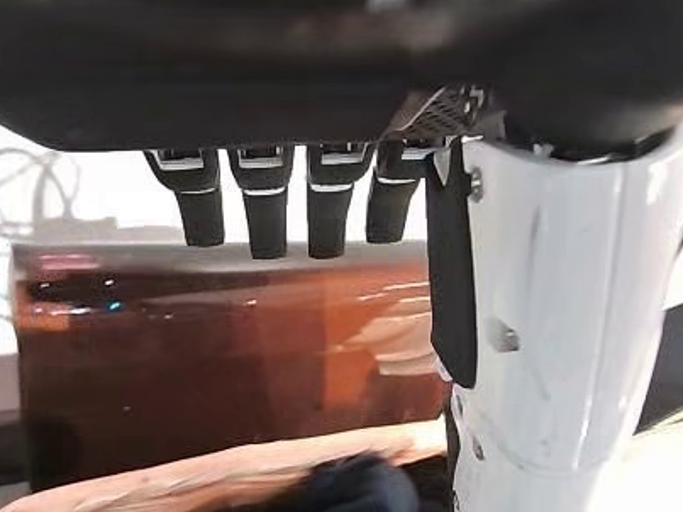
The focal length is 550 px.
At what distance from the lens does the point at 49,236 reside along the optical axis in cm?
42.6

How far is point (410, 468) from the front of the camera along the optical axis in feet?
0.720

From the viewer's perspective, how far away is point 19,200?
1.377ft

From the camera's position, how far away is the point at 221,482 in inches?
7.11

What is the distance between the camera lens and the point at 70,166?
443 millimetres

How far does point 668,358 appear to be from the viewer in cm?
32.4

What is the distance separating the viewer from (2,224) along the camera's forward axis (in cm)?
41.0

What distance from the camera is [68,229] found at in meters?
0.433

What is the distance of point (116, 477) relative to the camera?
164mm
